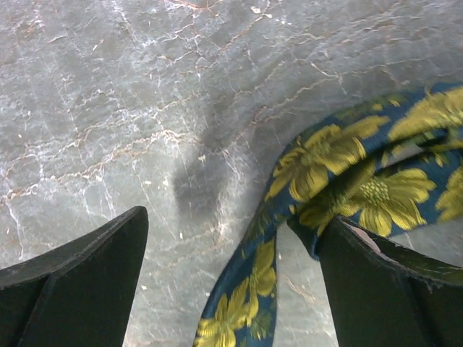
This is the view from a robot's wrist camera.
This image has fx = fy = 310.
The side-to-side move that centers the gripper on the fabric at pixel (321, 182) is 1.3 inches to the right.
